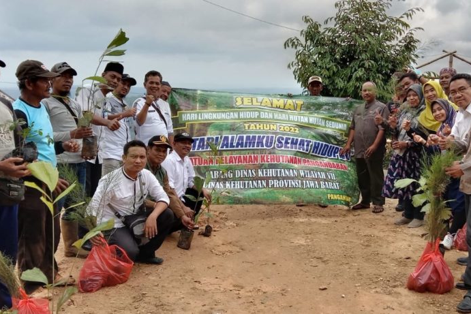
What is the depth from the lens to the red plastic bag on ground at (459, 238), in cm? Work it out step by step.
Edge pixels: (463, 225), (464, 251)
Actual span across the view ≈ 25.1 cm
Apparent span = √((464 − 463)² + (251 − 225)²) = 26 px
Focal length ≈ 480 px
Distance = focal length × actual span / apparent span = 480 × 25.1 / 26 = 463.4 cm
